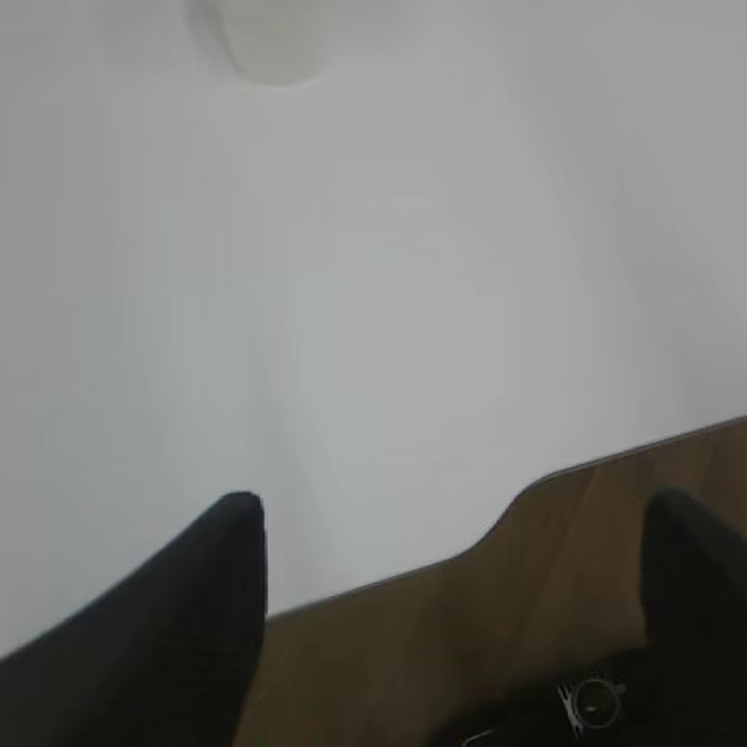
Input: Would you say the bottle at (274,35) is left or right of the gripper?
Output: left
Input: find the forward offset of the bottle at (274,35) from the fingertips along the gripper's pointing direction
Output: 34.7 cm
